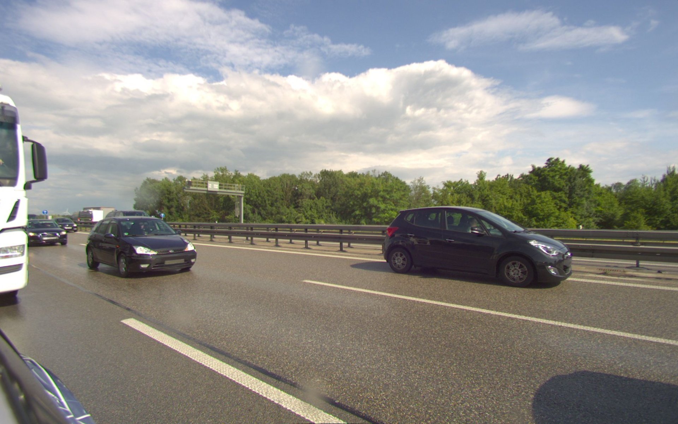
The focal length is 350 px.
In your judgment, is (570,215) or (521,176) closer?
(570,215)

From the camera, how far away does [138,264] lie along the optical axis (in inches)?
337

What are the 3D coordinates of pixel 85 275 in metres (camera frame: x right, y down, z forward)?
(-6.39, 1.60, 9.06)

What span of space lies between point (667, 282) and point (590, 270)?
1.81m

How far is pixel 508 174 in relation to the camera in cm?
5855

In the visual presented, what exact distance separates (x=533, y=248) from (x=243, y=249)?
1141 centimetres

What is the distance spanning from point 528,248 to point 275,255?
8.51 metres

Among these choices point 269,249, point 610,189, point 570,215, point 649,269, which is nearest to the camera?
point 649,269

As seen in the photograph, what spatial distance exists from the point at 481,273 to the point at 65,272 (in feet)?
34.5

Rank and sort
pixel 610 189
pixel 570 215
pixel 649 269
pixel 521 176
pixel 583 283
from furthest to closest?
1. pixel 610 189
2. pixel 521 176
3. pixel 570 215
4. pixel 649 269
5. pixel 583 283

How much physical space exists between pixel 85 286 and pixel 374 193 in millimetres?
46309

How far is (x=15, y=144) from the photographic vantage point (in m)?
6.08

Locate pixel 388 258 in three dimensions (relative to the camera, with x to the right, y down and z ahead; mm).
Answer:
(1392, 1165, 8857)

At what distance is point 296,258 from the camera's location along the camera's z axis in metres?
11.8

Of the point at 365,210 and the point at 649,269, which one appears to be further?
the point at 365,210

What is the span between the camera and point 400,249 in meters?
8.51

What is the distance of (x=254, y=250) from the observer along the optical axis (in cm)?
1494

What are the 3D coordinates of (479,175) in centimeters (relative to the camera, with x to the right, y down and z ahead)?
(2444, -568, 5899)

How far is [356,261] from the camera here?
1090 cm

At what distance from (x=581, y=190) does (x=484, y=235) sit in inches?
2130

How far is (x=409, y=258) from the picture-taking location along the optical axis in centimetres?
838

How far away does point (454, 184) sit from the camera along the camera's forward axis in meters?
58.8

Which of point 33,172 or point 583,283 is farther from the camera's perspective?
point 583,283
